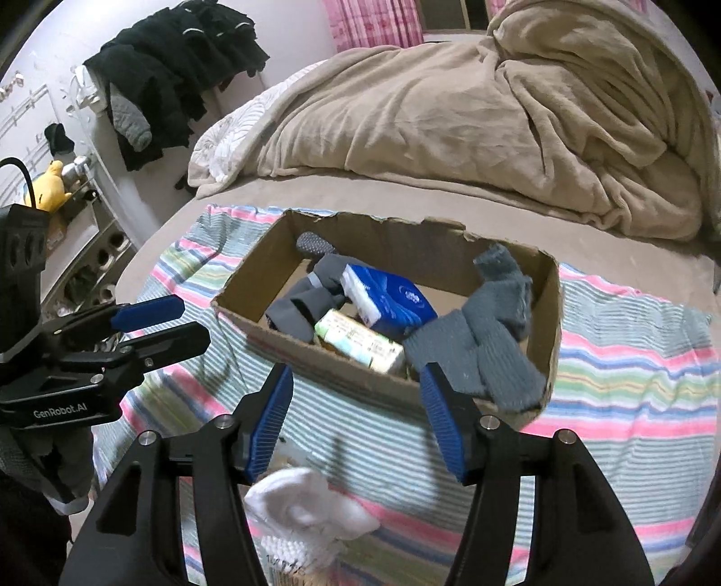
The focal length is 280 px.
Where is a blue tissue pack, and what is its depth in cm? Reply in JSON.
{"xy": [388, 300], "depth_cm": 19.5}
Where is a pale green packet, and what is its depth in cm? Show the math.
Location: (361, 343)
Edges: (318, 321), (405, 367)
Size in the image = sqrt((405 - 318)^2 + (367 - 321)^2) = 98 px
True size: about 6.9 cm
Depth = focal length * true size / size in the image = 280 * 6.9 / 98 = 19.7 cm
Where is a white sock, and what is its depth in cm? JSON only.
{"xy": [307, 501], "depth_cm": 12.5}
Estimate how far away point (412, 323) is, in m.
0.198
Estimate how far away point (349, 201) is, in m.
0.432
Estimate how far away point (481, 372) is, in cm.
15.0
